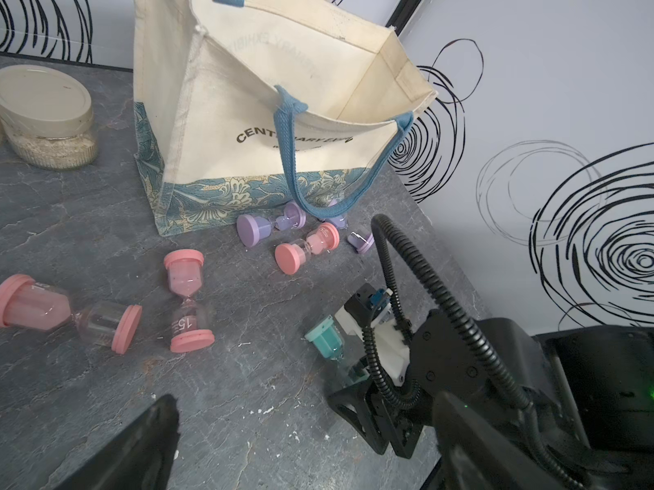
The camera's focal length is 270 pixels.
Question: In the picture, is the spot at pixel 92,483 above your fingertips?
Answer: No.

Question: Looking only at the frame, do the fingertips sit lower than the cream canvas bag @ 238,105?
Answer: Yes.

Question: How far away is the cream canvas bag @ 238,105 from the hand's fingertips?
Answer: 242 mm, roughly.

